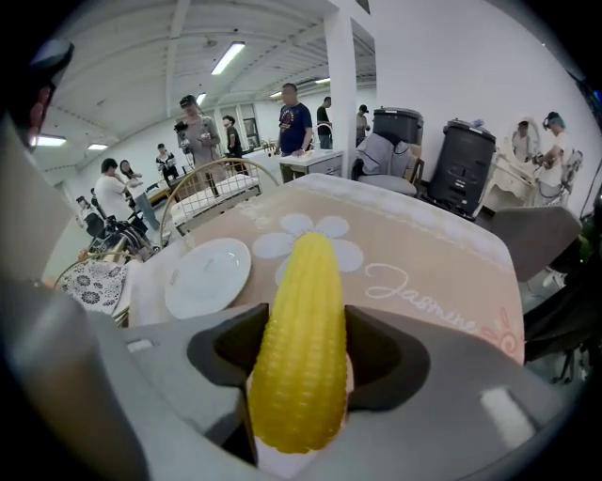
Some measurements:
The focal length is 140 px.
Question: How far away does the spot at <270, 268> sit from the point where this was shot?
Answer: Roughly 20.1 cm

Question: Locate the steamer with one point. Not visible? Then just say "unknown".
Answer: unknown

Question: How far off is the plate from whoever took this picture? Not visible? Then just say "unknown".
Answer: Roughly 18.9 cm

